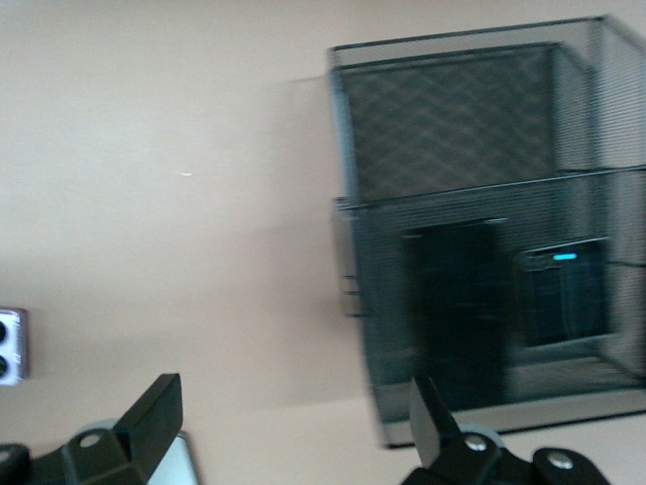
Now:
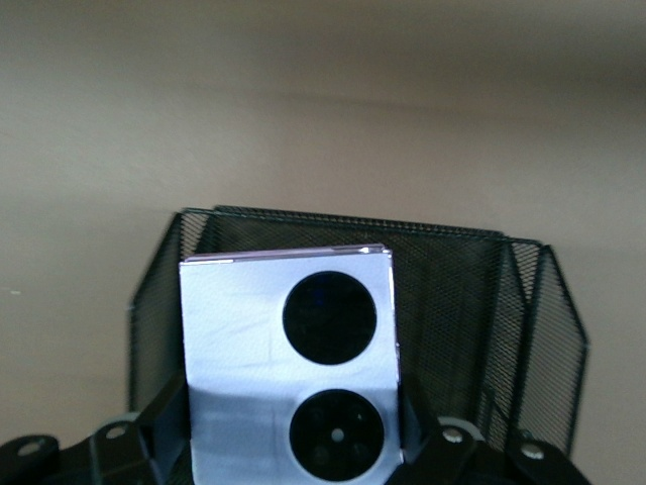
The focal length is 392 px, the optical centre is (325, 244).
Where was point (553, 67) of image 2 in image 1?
out of view
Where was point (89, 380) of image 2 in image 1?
[255, 233]
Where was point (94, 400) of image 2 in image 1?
[262, 249]
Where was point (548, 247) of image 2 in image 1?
[601, 17]
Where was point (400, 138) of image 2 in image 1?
out of view
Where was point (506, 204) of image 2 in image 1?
[550, 18]
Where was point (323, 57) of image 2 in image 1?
out of view
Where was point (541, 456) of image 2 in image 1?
on the gripper
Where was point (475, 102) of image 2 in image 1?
out of view
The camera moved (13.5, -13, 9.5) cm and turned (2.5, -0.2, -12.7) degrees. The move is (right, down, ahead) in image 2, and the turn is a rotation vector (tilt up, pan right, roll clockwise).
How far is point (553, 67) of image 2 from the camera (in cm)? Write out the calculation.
Match in image 1: out of view, so can't triangulate
Depth ≈ 31.1 cm
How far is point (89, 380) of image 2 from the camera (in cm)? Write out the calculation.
Match in image 1: (255, 233)
Lens distortion: small
Corrected for the turn = (255, 233) rotated by (-2.5, 0.2, 12.7) degrees = (259, 235)
Disparity in x = 259 - 89 = 170 px
Pixels from centre = 259 - 325 = -66 px
Depth = (focal length × move right - pixels from centre × move ahead) / disparity = (392 × 13.5 - (-66) × 9.5) / 170 = (5292 - (-627)) / 170 = 5919 / 170 = 34.8 cm
